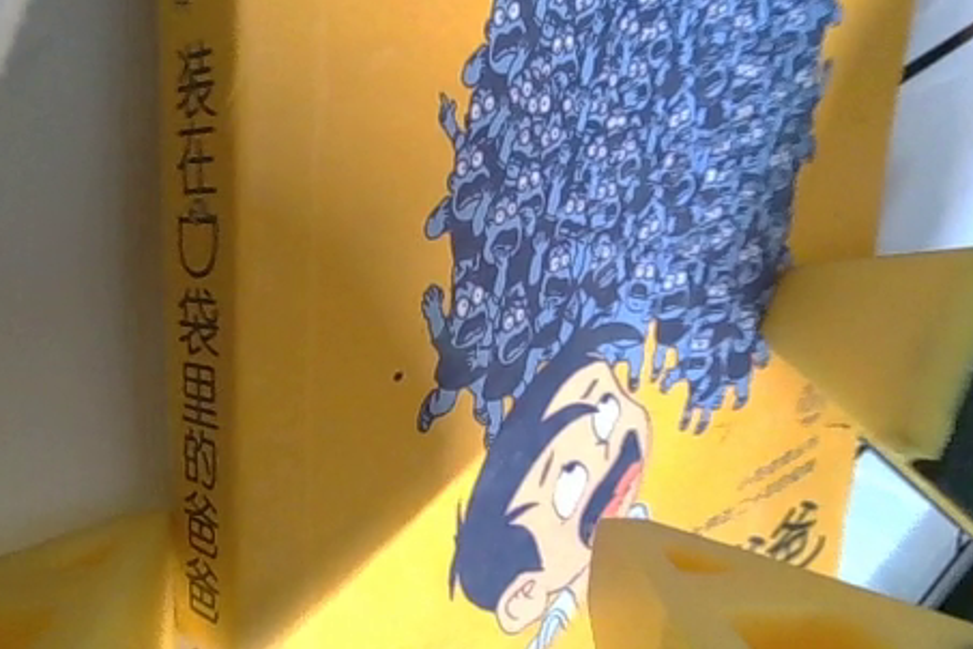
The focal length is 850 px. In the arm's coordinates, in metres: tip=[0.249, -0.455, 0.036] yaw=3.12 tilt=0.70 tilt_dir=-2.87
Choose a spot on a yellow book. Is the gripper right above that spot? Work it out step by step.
Yellow book: at (538, 9)
Going straight down, the gripper lands at: (366, 533)
Error right in the image ≈ 0.025 m
Error up in the image ≈ 0.058 m
Image right, in the arm's axes = (cos(yaw), sin(yaw)) = (cos(3.12), sin(3.12)) = (-1.000, 0.022)
Image up, in the arm's axes = (-sin(yaw), cos(yaw)) = (-0.022, -1.000)
Move = error right × image right + error up × image up = 0.025 × (-1.000, 0.022) + 0.058 × (-0.022, -1.000) = (-0.026, -0.057) m
Target = tip + move = (0.249, -0.455) + (-0.026, -0.057) = (0.223, -0.512) m
Distance to move = √((-0.026)² + (-0.057)²) = 0.063 m
Lined up (within 0.02 m)? 0.063 ≥ 0.02, so no
